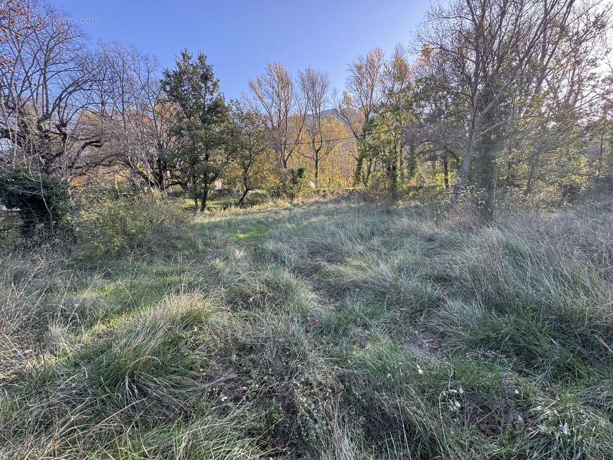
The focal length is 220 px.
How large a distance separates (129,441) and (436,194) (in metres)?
9.87

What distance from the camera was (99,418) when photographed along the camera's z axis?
55.8 inches

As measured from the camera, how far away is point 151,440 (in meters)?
1.31

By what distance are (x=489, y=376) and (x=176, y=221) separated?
686cm

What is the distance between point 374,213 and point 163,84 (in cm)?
1385

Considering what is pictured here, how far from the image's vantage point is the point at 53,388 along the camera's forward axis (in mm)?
1530

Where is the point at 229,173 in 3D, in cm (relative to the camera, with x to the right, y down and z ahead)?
(-492, -356, 1376)

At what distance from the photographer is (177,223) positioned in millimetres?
6059

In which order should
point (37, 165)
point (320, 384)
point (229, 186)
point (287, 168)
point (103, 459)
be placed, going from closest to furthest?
point (103, 459) → point (320, 384) → point (37, 165) → point (229, 186) → point (287, 168)

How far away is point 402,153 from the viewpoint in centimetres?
1252

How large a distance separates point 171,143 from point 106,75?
16.6 ft

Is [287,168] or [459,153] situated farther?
[287,168]

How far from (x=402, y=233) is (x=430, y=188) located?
4105mm

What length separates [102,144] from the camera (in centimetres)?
903

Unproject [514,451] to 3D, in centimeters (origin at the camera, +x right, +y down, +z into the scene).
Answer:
(121, 129, 126)

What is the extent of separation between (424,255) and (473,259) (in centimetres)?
108

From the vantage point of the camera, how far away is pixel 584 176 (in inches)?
294

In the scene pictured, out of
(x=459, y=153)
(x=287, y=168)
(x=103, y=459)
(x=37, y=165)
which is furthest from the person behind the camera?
(x=287, y=168)

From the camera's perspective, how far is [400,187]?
10.5m

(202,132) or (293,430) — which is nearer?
(293,430)

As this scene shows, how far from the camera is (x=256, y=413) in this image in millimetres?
1565

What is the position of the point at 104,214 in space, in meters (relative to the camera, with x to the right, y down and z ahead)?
(-4.33, -0.33, 4.65)

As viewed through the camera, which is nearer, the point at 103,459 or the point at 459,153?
the point at 103,459
